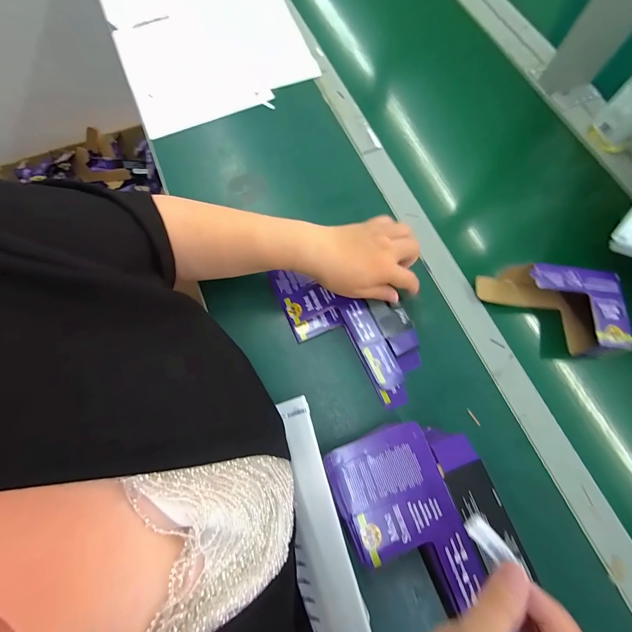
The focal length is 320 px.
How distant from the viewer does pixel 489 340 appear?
1.328ft

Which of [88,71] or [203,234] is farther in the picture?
[88,71]

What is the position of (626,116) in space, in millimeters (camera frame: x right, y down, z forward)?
(447, -289, 465)

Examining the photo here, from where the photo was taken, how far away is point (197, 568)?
0.658 feet

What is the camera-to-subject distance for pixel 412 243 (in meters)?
0.366

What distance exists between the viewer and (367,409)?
37.6 cm

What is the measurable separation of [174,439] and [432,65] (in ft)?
3.678

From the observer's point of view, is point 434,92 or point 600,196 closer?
point 600,196

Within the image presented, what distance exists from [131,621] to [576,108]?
0.820 m

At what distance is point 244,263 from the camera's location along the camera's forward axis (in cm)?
35.8

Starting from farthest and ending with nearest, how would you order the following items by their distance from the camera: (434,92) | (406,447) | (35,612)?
(434,92), (406,447), (35,612)

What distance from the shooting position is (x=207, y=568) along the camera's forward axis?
20.4cm

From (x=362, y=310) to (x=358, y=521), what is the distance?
0.223 m

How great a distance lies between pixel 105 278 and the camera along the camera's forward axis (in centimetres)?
19.1

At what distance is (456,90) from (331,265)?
82.9 cm

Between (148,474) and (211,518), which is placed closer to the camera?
(148,474)

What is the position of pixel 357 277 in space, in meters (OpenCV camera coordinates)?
(0.045, -0.042, 0.343)

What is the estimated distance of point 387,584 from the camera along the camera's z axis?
348 millimetres

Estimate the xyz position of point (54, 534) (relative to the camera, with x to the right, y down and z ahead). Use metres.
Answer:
(-0.134, 0.111, 0.161)

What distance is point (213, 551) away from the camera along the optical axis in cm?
21.1

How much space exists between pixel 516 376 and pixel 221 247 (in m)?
0.383

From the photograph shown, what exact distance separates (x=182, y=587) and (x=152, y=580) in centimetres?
1.8

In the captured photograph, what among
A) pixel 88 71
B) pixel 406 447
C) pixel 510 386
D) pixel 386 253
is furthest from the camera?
pixel 88 71
